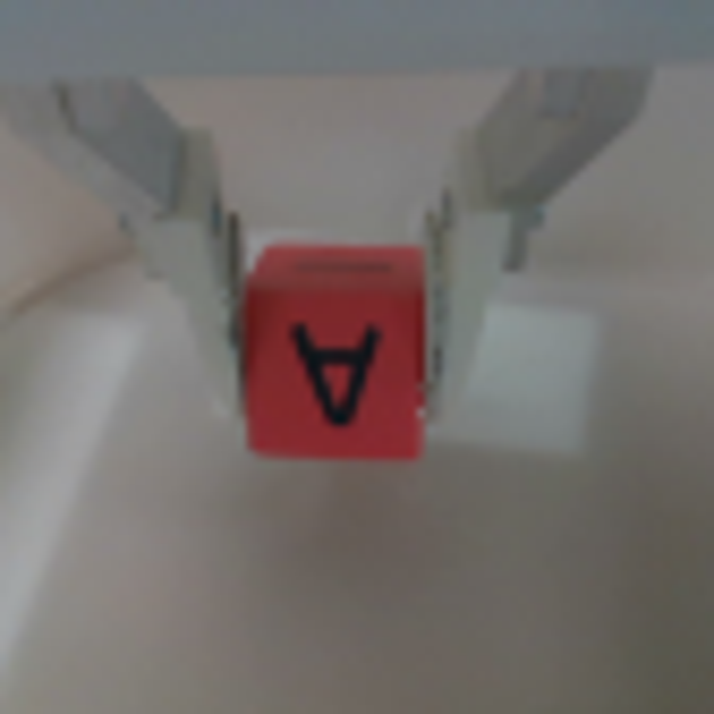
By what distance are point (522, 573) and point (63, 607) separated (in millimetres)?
97

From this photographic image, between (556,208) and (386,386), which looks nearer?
(386,386)

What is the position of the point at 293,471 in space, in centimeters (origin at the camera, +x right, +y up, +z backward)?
(-1.7, -2.7, -21.1)

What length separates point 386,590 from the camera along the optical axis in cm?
19.0

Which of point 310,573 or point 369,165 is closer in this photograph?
point 310,573

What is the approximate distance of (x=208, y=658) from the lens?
7.14 inches

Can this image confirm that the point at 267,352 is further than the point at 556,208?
No

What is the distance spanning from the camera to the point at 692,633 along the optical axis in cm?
18.1

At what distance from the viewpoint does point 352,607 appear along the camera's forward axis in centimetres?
18.8

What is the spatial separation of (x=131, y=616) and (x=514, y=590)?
0.263ft

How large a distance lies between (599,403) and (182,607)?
0.110 m

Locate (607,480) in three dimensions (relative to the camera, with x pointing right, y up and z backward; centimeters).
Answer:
(5.6, -2.8, -20.7)

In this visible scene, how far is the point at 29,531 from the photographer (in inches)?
7.96

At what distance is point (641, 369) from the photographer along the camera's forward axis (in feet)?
0.753

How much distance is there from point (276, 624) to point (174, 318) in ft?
0.315

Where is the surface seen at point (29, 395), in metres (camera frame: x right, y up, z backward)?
(-0.085, -0.009, -0.229)

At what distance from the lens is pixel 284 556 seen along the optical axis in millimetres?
196

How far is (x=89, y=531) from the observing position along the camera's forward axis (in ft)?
0.662

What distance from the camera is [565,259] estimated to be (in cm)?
25.7

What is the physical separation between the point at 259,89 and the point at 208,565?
12.7 centimetres

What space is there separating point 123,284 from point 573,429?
0.431 feet
